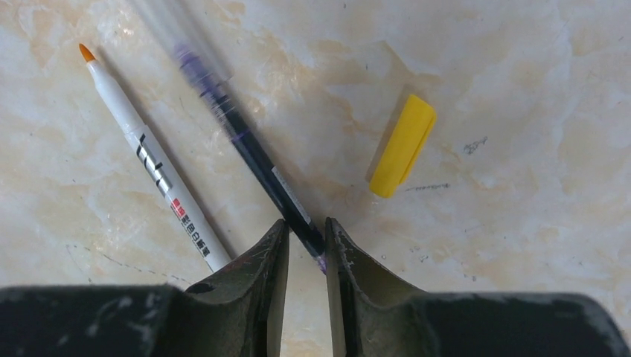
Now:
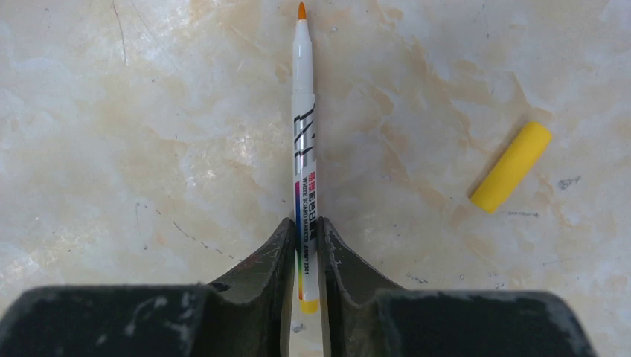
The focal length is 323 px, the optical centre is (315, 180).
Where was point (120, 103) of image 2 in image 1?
[13, 161]
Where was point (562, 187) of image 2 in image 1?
[468, 152]
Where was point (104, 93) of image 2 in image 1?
out of view
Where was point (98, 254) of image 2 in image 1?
hidden
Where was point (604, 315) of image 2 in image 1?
[538, 267]
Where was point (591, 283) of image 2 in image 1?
[520, 240]
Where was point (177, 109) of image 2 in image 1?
[65, 156]
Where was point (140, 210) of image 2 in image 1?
[72, 250]
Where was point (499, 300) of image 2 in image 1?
on the gripper
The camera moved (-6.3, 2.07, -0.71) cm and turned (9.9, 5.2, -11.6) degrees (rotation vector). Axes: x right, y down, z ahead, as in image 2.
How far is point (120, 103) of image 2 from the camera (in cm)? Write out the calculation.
Same point in image 1: (13, 161)
Lens distortion: small
Without the rotation = (13, 161) rotated by (-9.9, -5.2, 11.6) degrees = (-37, 149)
Disparity in x = -37 − 120 = -157 px
Pixels from centre = -37 − 315 = -352 px
Depth = (focal length × move right − pixels from centre × move ahead) / disparity = (323 × (-6.3) − (-352) × (-0.71)) / (-157) = (-2034.9 − 249.92) / (-157) = -2284.82 / (-157) = 14.6 cm
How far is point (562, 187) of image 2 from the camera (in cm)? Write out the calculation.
Same point in image 1: (468, 152)
Lens distortion: small
Without the rotation = (468, 152) rotated by (-9.9, -5.2, 11.6) degrees = (431, 235)
Disparity in x = 431 − 562 = -131 px
Pixels from centre = 431 − 315 = 116 px
Depth = (focal length × move right − pixels from centre × move ahead) / disparity = (323 × (-6.3) − 116 × (-0.71)) / (-131) = (-2034.9 − (-82.36)) / (-131) = -1952.54 / (-131) = 14.9 cm
